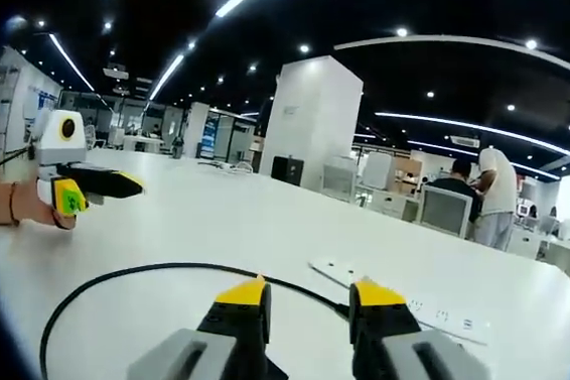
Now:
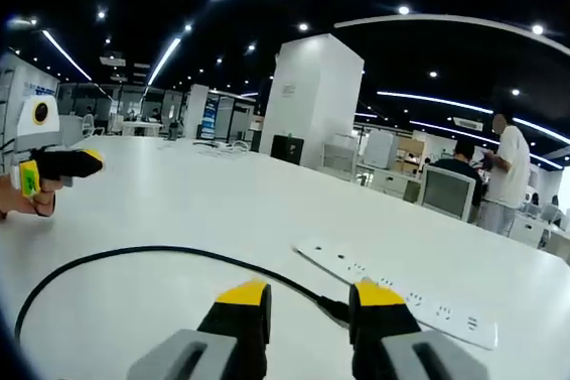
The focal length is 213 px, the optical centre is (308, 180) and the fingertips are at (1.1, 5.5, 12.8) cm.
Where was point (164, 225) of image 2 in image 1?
[181, 243]
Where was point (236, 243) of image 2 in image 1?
[248, 258]
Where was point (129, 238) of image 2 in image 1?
[148, 255]
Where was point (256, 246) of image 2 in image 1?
[267, 260]
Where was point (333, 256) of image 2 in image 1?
[344, 272]
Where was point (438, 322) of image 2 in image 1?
[437, 323]
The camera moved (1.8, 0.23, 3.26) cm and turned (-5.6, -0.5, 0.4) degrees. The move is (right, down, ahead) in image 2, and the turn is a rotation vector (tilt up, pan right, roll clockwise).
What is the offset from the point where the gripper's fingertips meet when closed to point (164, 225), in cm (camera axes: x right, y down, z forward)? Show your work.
Same point in image 1: (181, 243)
Lens distortion: too large to triangulate
Depth by eye ~ 24.6 cm
Right of the camera ~ -20.3 cm
Down from the camera ~ 6.3 cm
From the fingertips = (right, down, depth) - fingertips = (-20.3, 6.3, 24.6) - (1.1, 5.5, 12.8) = (-21.4, 0.8, 11.8) cm
If I closed now, would that point be between the fingertips? no
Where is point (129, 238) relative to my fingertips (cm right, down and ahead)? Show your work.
Same point in image 1: (148, 255)
Lens distortion: too large to triangulate
Depth by eye ~ 18.6 cm
Right of the camera ~ -22.1 cm
Down from the camera ~ 7.1 cm
From the fingertips = (right, down, depth) - fingertips = (-22.1, 7.1, 18.6) - (1.1, 5.5, 12.8) = (-23.2, 1.6, 5.8) cm
If I closed now, would that point be between the fingertips? no
